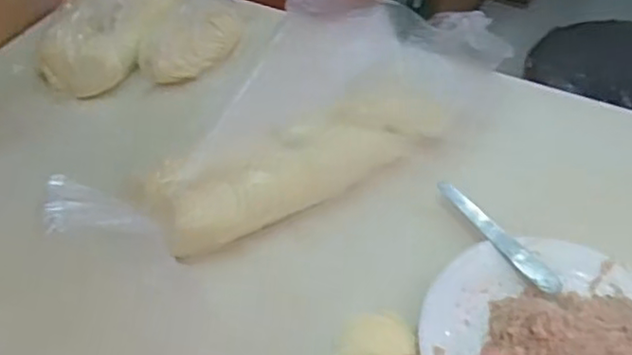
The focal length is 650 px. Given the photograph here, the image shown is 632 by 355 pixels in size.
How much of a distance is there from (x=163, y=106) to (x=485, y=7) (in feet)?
5.22

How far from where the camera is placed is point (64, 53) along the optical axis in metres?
0.79

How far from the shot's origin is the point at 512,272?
0.60 meters

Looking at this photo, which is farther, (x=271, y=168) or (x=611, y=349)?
(x=271, y=168)

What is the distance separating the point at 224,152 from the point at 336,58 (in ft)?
0.57

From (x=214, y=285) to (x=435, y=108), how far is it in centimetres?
31.9

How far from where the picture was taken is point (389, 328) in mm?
552

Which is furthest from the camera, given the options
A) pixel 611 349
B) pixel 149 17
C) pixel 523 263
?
pixel 149 17

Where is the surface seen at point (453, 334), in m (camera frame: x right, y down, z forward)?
(0.120, 0.137, 0.571)

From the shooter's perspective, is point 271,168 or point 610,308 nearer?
point 610,308

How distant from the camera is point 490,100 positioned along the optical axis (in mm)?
742

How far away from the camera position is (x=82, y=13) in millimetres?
824

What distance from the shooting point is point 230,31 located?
87.8 centimetres

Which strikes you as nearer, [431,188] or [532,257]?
[532,257]

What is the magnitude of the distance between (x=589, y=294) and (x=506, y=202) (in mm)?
149

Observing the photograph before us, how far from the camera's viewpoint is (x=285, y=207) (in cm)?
65.4

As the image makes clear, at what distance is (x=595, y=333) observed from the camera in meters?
0.54

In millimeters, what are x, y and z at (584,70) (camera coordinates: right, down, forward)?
(449, -180, 1107)

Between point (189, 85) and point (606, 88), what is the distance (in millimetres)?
681

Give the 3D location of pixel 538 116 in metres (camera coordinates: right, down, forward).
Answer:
(0.248, -0.068, 0.734)

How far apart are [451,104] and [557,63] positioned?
1.599ft

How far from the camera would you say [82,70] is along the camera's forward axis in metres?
0.80

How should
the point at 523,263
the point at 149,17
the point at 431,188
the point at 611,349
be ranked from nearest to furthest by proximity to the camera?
the point at 611,349 < the point at 523,263 < the point at 431,188 < the point at 149,17
